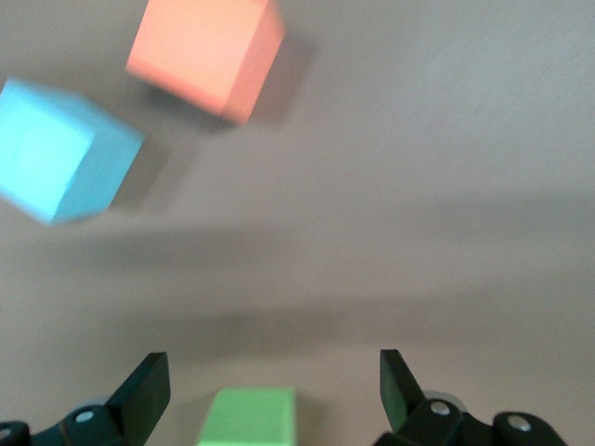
If this image were mirrored top-to-bottom, would the orange-red block seen at column 205, row 50 then be to the left or right of the placed blue block seen at column 67, row 153? Return JSON.
=> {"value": "right"}
Should I advise someone starting from the placed blue block seen at column 67, row 153 to search to the right in the image for the orange-red block seen at column 205, row 50? Return JSON.
=> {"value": "yes"}
